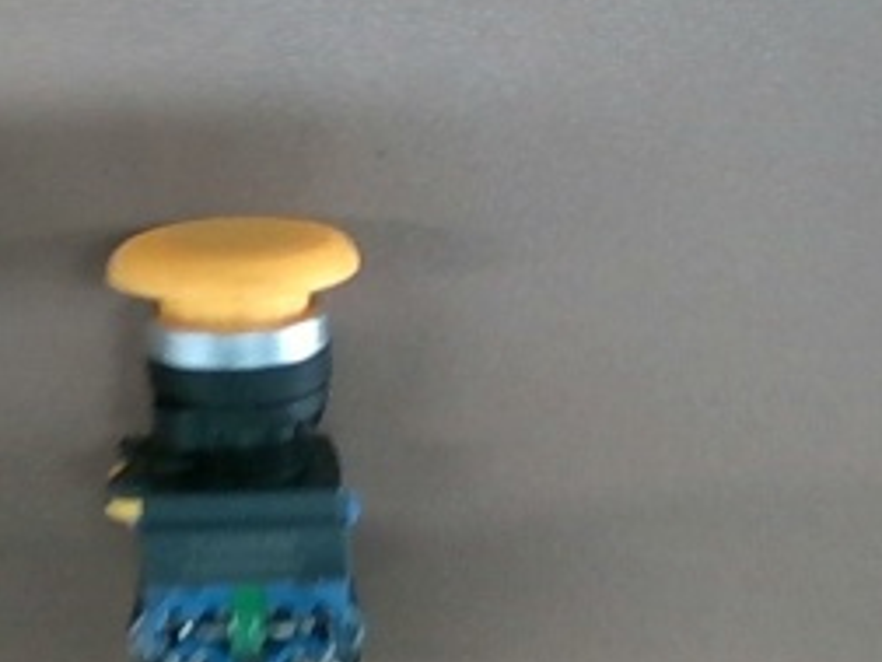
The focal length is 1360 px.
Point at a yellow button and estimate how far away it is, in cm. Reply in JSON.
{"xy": [218, 271], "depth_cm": 21.3}
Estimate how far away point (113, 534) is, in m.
0.241
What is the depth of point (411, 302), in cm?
23.8
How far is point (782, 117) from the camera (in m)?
0.236
